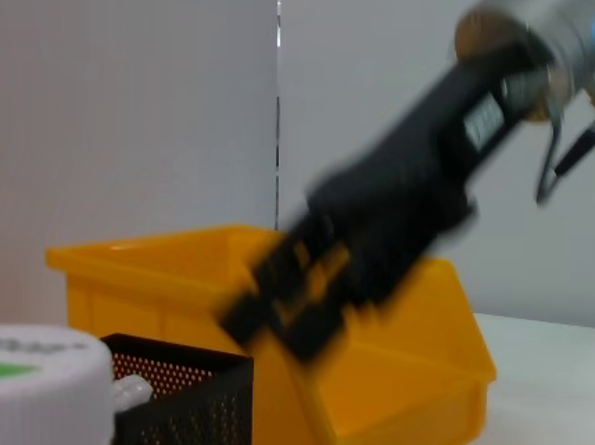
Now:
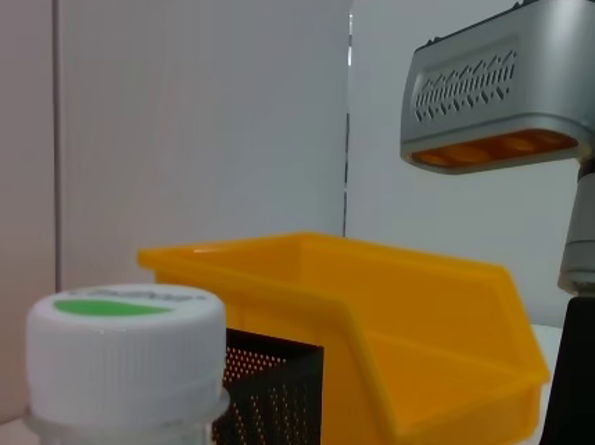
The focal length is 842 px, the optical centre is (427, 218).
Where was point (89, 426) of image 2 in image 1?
out of view
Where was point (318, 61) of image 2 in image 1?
[244, 43]
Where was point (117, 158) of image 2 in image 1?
[23, 149]
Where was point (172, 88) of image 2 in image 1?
[84, 71]
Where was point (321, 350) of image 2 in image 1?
[250, 361]
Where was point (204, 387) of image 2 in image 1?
out of view
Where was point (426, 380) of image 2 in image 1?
[366, 381]
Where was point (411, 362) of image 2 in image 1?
[350, 362]
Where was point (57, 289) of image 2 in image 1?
out of view
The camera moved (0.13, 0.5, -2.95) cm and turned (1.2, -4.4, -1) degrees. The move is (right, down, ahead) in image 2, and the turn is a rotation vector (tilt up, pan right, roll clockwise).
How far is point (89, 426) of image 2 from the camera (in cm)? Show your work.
Match in image 1: out of view, so can't triangulate
Estimated depth ≈ 13.2 cm
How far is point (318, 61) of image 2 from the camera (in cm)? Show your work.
Match in image 1: (244, 43)
Lens distortion: small
With the camera's turn undone = (244, 43) rotated by (-1.2, 4.4, 1) degrees = (314, 61)
Disparity in x = 314 - 318 = -4 px, too small to triangulate
Estimated depth ≈ 85.5 cm
